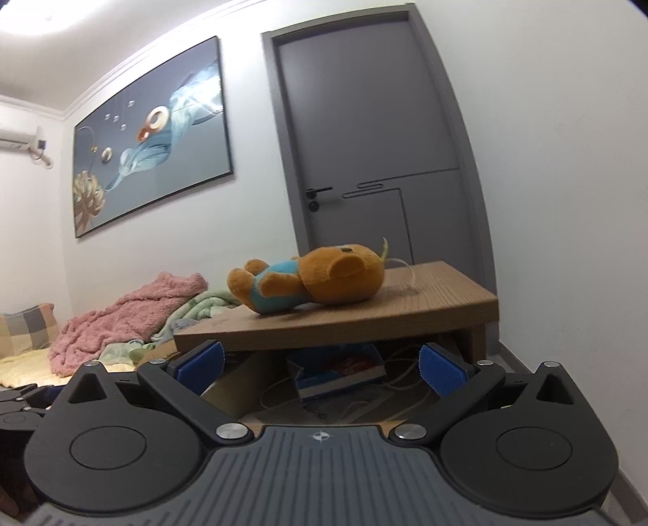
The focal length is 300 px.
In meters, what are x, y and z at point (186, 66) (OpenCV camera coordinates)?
(-0.838, -1.266, 1.397)

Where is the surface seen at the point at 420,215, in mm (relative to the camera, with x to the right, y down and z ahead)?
(465, -279, 1374)

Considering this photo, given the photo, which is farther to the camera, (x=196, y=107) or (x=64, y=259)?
(x=64, y=259)

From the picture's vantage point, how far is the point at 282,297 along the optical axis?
37.8 cm

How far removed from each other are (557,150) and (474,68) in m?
0.566

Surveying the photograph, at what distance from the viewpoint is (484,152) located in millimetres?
1084

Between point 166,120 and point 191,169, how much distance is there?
40.8 cm

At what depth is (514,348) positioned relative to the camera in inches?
44.05

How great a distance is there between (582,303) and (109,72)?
3.021 m

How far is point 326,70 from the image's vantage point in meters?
1.343

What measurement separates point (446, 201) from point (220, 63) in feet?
4.809

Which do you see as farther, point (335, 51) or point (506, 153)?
point (335, 51)

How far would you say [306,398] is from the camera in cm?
40.7

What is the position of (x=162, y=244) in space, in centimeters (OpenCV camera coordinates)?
(-93.2, -16.9, 158.3)

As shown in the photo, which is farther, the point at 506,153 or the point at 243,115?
the point at 243,115

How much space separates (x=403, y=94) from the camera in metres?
1.300

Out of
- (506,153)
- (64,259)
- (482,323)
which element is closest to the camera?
(482,323)

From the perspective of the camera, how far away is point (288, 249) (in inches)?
57.39

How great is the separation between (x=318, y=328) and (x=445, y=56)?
4.859 ft

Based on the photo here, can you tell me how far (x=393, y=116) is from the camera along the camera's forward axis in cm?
132.8

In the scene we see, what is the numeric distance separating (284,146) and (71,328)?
137.1 centimetres

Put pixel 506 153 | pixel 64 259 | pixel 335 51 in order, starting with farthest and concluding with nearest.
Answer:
pixel 64 259 → pixel 335 51 → pixel 506 153

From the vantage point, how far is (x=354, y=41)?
1290 millimetres
